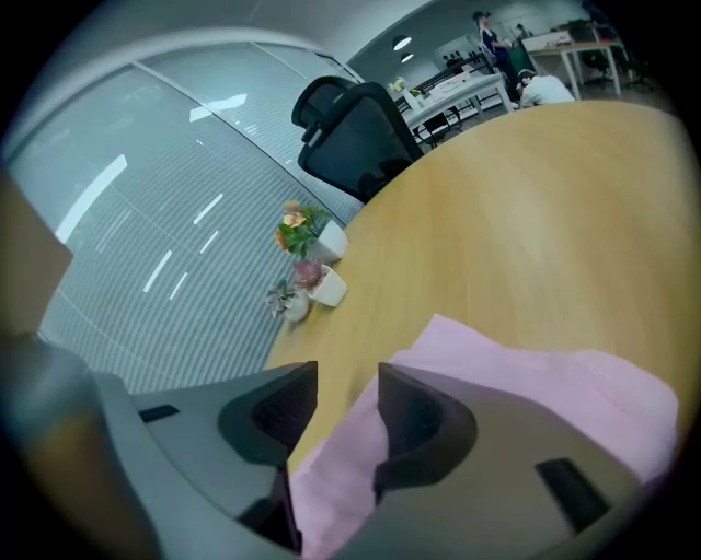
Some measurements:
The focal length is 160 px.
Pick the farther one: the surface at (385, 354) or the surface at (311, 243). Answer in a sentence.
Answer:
The surface at (311, 243) is the farther one.
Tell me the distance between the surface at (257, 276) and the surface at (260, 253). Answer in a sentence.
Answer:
They're about 0.087 m apart.
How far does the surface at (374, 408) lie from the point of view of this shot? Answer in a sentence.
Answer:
I'd estimate 0.115 m.
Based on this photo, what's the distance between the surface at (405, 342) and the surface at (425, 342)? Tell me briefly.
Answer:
Somewhere around 0.022 m.
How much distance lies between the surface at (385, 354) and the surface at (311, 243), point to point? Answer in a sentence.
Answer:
I'd say 0.237 m.
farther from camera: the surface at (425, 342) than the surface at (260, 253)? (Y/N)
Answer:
N
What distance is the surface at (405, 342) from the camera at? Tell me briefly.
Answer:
About 0.141 m.
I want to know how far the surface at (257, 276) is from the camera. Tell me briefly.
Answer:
0.555 m or so.
